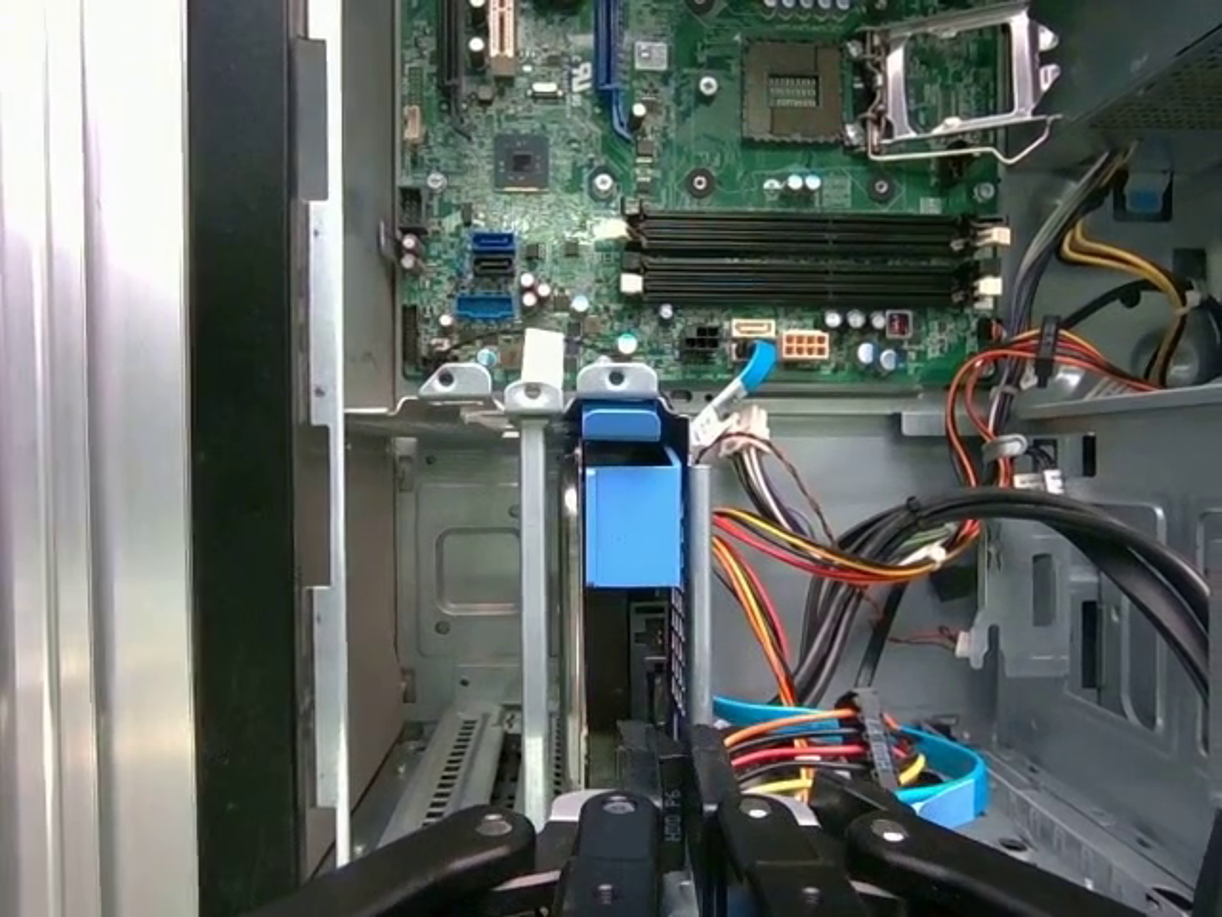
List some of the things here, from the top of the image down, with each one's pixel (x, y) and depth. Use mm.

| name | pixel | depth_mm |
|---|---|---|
| black memory slot | [453, 65] | 301 |
| metal cpu socket bracket | [888, 123] | 309 |
| green computer motherboard | [671, 186] | 312 |
| red and yellow wire | [1074, 352] | 280 |
| blue plastic cable holder | [634, 512] | 167 |
| black cable bundle | [1159, 583] | 217 |
| red and yellow wire | [745, 585] | 271 |

